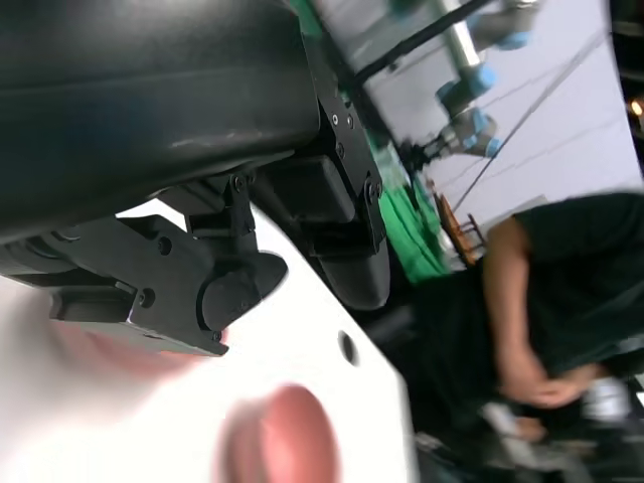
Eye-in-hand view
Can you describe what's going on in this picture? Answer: A dark gripper hangs over a white table with blurry pinkish-red objects on it, and the view is tilted. Off to the right, someone in dark clothes sits with their hands together. Behind them are a bright green cloth or panel, a robot arm with blue caps and a pale wall.
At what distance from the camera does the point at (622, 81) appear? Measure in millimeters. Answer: 1872 mm
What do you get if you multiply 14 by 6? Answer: 84.
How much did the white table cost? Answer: I can't tell that from a photo.
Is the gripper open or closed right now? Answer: The gripper looks open, with a gap between its two dark jaws.
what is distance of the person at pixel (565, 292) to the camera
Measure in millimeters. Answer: 834 mm
